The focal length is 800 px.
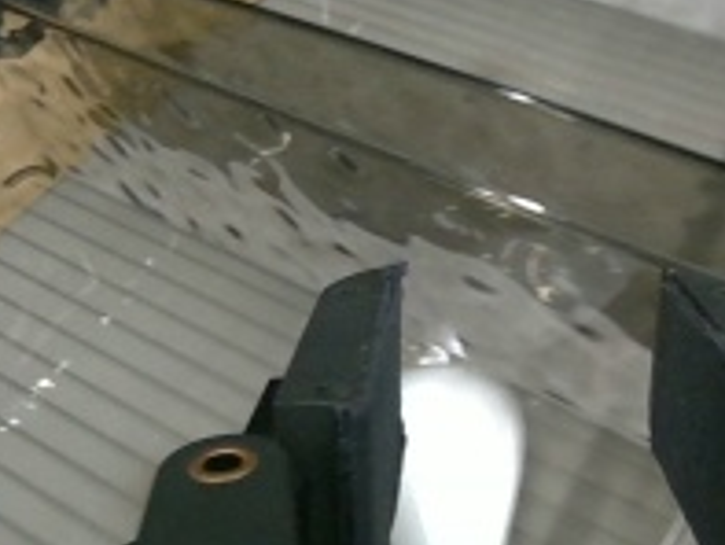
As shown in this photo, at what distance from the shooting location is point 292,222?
9.14 inches

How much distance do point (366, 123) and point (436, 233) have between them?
0.048m

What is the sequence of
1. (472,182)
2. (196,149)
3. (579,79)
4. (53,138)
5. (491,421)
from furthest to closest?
(579,79), (53,138), (196,149), (491,421), (472,182)

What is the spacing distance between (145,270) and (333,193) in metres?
0.087

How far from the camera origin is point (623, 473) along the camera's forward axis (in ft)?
0.679

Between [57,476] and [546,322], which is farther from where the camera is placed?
[57,476]

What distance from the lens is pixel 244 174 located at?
0.227 meters

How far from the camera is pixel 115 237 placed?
27.7cm

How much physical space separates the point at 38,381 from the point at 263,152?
0.099 m

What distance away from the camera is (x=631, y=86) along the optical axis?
297 mm

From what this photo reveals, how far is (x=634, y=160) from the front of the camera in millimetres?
180

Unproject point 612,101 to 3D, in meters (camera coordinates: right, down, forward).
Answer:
(0.095, -0.065, 0.294)

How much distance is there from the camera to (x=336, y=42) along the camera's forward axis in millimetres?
211

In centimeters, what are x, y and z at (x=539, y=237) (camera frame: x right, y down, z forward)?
(4.0, -0.8, 17.5)

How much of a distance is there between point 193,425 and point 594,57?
0.672ft

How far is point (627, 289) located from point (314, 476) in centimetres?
11.7

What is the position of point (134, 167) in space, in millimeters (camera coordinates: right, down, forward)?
(-71, -33, 264)

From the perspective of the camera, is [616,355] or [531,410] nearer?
[616,355]

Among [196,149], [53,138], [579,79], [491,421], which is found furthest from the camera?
[579,79]

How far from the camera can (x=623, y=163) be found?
7.18 inches

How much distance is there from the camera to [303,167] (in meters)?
0.208

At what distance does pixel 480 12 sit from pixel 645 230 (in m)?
0.171

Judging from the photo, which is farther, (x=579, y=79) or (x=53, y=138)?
(x=579, y=79)
